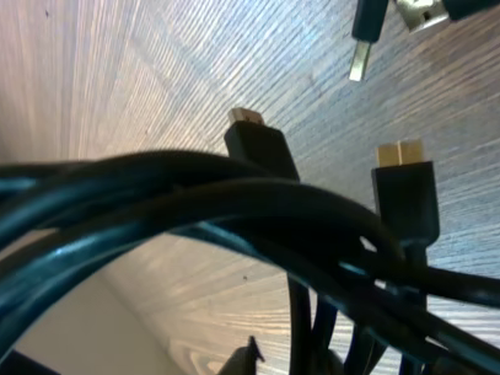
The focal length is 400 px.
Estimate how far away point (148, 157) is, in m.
0.063
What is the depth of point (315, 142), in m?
0.196
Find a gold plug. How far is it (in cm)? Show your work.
Location: (402, 153)
Edges: (377, 157), (423, 149)
Apparent size = √((423 − 377)² + (157 − 149)²) = 47 px
Actual size ≈ 1.2 cm
Distance from the camera = focal length × actual size / apparent size = 400 × 1.2 / 47 = 10.2 cm
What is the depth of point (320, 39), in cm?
16.1
